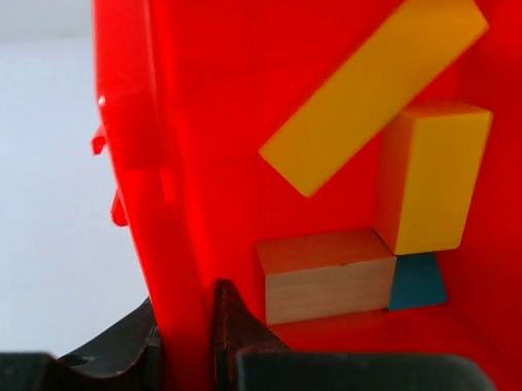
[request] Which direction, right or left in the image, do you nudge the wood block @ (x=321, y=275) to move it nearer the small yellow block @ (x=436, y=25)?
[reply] right
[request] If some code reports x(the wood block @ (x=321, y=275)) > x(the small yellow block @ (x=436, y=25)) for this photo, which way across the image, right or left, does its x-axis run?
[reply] left
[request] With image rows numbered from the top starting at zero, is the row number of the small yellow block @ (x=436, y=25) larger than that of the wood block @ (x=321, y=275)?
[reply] no
